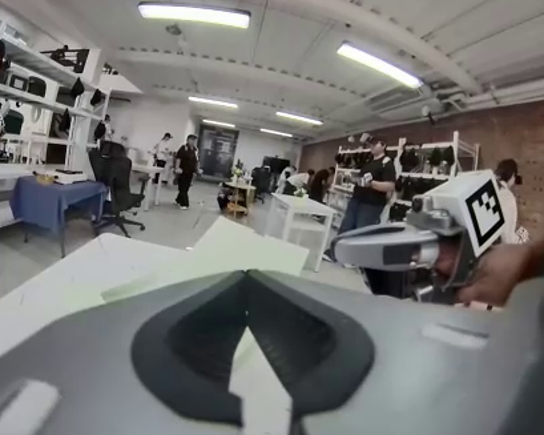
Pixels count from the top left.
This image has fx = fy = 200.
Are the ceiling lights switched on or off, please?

The ceiling lights are switched on.

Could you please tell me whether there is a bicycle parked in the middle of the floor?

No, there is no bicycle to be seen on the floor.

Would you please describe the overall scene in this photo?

This is a wide-angle view of a busy indoor workspace with white tables, shelving along the sides and several people standing or working. A dark grey gripper fills the foreground, and a hand on the right is by another grey device bearing a black-and-white square marker. A table covered with a blue cloth and a dark office chair are on the left.

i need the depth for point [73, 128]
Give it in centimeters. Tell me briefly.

The distance from the camera to point [73, 128] is 200 cm.

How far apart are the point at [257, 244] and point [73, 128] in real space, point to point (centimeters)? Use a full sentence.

Going straight from the point at [257, 244] to point [73, 128] covers 360 cm.

